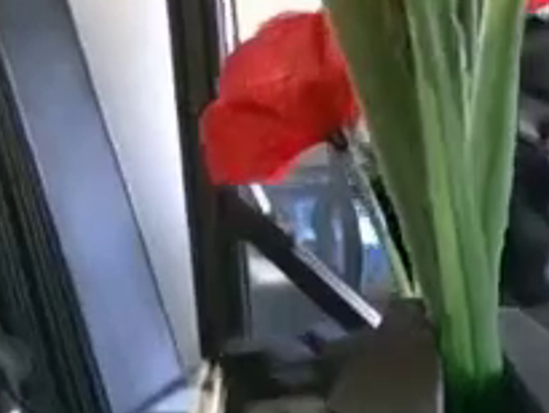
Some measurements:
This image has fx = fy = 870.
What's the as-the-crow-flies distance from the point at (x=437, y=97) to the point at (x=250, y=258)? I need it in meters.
0.61 metres
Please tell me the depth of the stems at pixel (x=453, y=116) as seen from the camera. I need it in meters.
0.10 metres
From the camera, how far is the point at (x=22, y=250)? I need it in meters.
3.31 metres
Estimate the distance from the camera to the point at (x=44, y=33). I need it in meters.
3.45 metres
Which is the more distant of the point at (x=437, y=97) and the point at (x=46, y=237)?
The point at (x=46, y=237)
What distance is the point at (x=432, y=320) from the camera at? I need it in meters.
0.10 metres
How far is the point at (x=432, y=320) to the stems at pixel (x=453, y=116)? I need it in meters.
0.02 metres
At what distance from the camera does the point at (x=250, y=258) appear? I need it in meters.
0.70 metres
